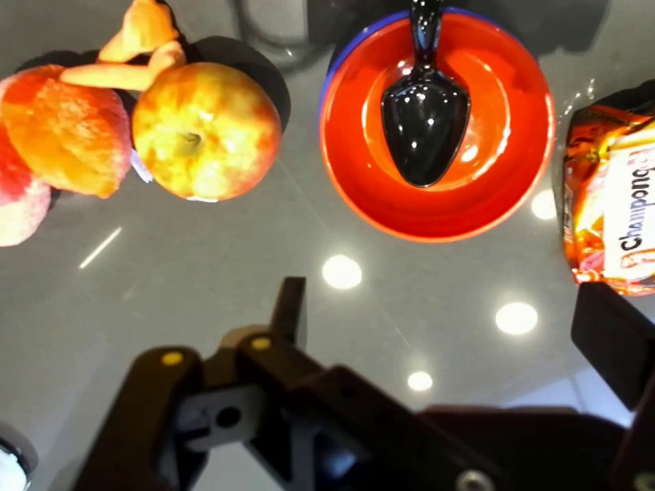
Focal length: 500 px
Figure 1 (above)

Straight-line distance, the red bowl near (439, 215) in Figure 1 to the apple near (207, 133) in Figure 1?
160 mm.

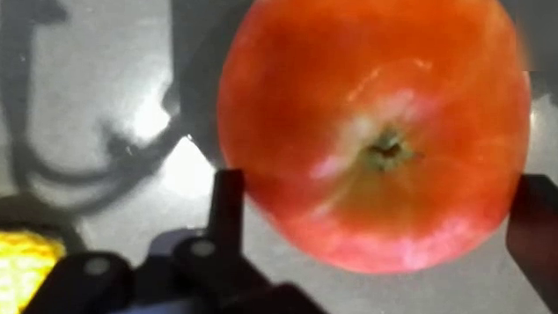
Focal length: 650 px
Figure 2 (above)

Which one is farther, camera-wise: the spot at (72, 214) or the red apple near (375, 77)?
The spot at (72, 214).

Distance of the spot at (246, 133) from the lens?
151 mm.

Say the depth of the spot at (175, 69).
215 mm.

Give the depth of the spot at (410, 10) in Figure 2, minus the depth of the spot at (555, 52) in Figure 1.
-176 mm.

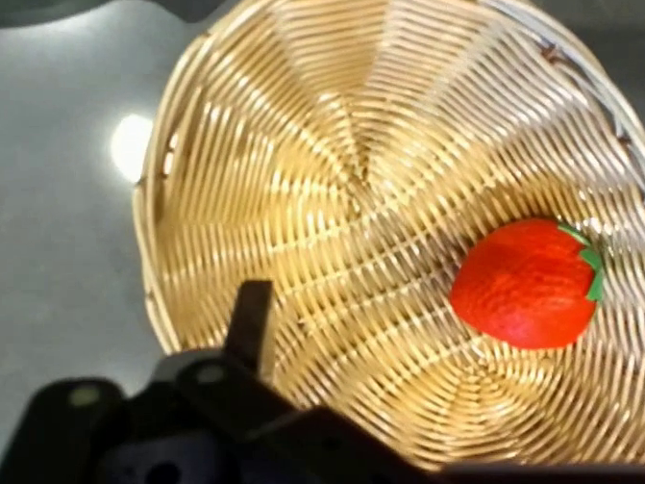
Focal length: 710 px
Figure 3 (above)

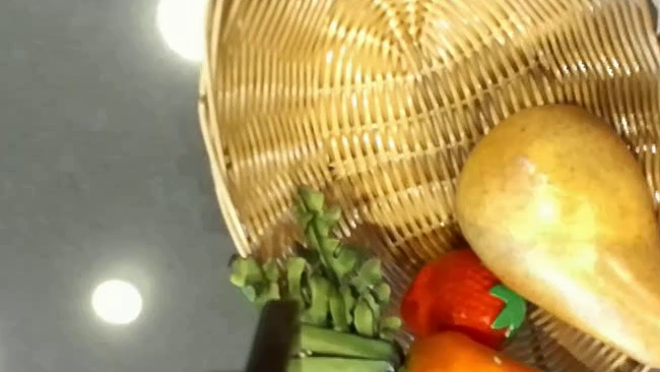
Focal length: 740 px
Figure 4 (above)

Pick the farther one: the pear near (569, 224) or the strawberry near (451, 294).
The strawberry.

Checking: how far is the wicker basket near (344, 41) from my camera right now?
290 mm.

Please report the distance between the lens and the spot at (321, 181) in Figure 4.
303 mm.

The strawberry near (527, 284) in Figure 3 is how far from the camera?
227 mm.

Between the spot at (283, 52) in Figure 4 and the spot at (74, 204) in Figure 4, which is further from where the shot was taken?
The spot at (74, 204) in Figure 4.

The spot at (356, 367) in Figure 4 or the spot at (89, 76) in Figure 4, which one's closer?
The spot at (356, 367) in Figure 4.

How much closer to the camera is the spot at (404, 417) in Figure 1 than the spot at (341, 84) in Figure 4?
211 mm.

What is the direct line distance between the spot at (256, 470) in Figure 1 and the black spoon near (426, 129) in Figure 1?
498 mm.

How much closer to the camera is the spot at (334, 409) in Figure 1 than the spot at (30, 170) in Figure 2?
137 mm.

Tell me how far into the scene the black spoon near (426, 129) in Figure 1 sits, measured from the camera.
313 mm.

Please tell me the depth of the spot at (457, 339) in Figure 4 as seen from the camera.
260 mm.

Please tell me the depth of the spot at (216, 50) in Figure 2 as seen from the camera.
213 mm.

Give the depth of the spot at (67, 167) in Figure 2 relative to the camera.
223 mm.

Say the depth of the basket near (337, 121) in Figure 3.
250 mm.

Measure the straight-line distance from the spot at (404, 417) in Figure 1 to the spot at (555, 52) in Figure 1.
311 mm.

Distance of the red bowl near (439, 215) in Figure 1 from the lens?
341 mm.

